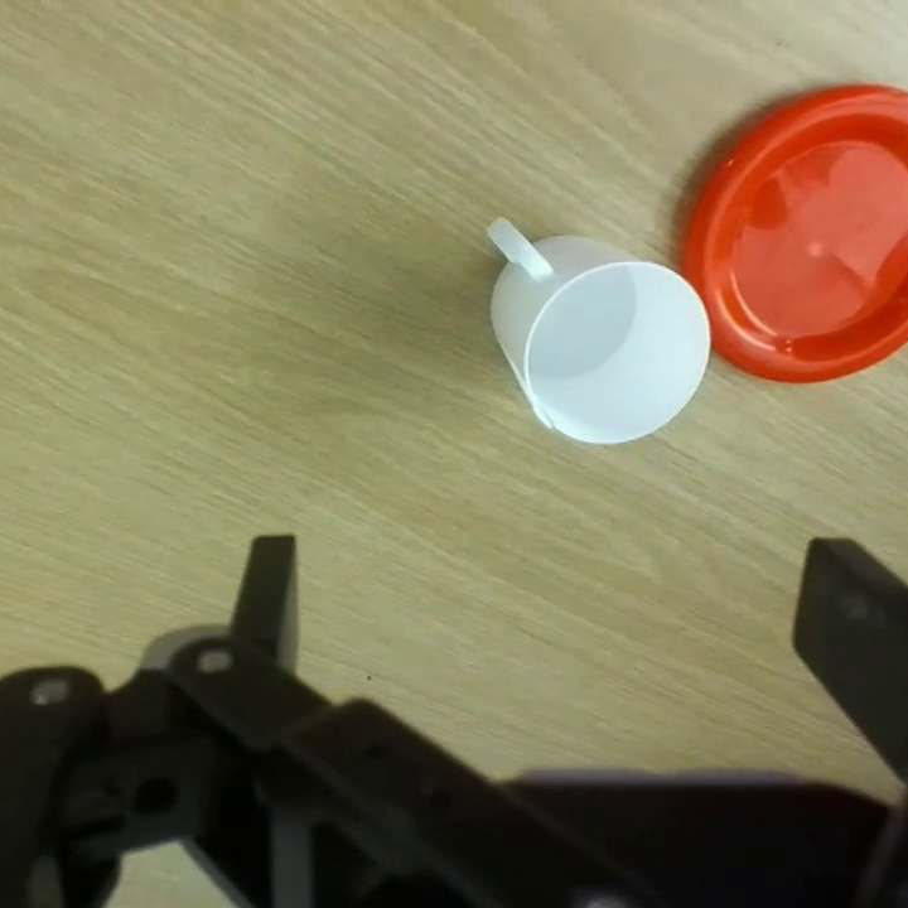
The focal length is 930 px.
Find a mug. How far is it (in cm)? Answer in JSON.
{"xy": [598, 313], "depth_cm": 42.0}
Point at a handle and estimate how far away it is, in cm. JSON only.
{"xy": [508, 237], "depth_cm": 34.6}
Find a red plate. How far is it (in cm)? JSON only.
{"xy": [832, 228], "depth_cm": 42.1}
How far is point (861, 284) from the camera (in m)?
0.432
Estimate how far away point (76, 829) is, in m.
0.102
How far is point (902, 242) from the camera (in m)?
0.426
